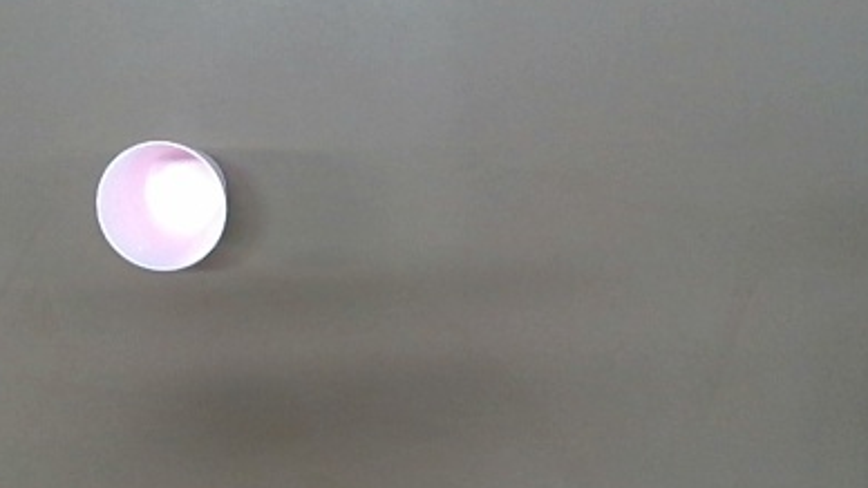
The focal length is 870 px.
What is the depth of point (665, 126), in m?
0.582
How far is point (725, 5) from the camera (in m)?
0.568
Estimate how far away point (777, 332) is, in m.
0.607
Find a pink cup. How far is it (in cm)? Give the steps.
Location: (164, 189)
Endpoints: (162, 142), (162, 269)
Size in pixels = 269 - 142 = 127 px
Real size ≈ 8.4 cm
Depth = focal length * real size / size in pixels = 870 * 8.4 / 127 = 57.5 cm
